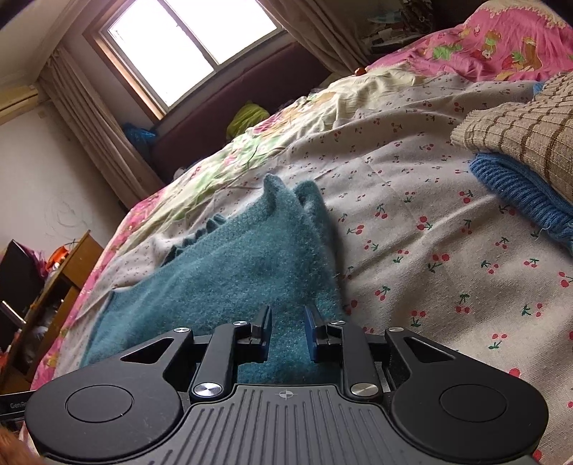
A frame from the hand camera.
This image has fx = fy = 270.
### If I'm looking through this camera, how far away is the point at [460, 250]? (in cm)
16.0 cm

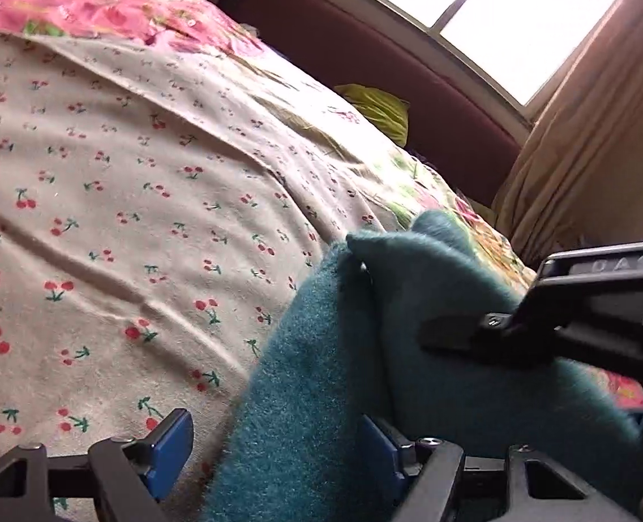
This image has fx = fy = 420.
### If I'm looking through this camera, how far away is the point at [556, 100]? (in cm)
171.9 cm

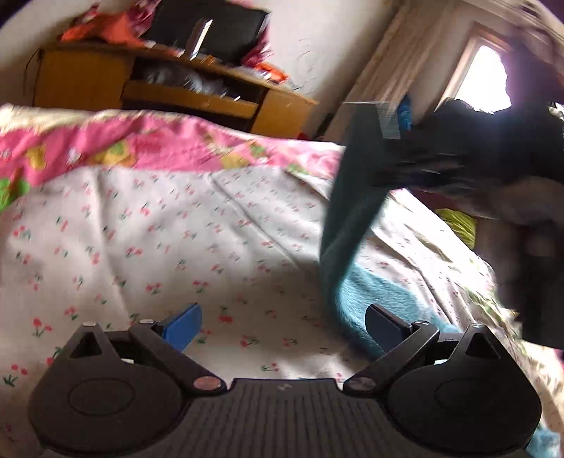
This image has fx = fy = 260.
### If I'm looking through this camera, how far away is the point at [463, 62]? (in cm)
149.8 cm

